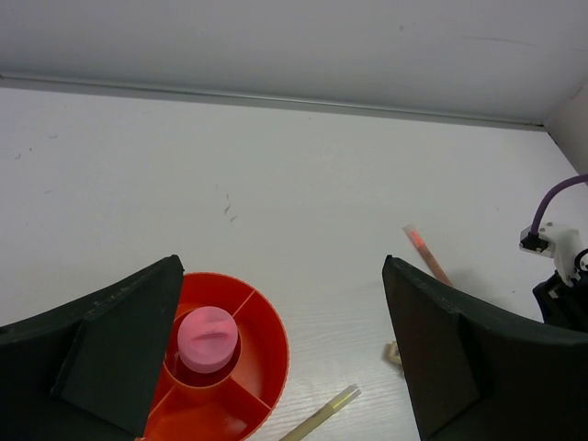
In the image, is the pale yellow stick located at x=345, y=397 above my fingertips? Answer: No
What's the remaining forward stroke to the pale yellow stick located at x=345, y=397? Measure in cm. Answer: 2.3 cm
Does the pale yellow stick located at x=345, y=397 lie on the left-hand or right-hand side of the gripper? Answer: Right
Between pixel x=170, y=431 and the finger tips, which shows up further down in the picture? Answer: Pixel x=170, y=431
